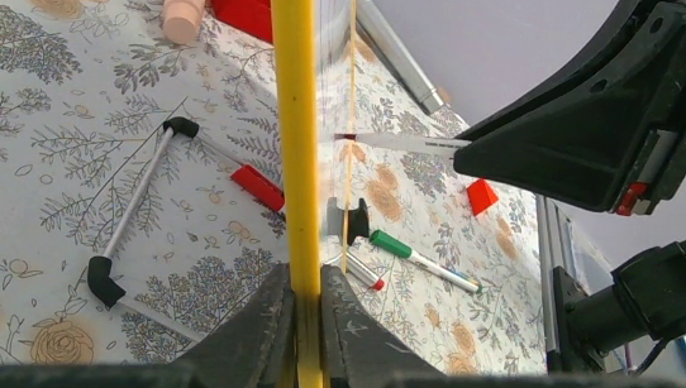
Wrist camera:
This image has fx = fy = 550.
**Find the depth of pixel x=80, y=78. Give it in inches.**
13.1 in

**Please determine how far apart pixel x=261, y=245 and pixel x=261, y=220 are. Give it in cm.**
2.2 cm

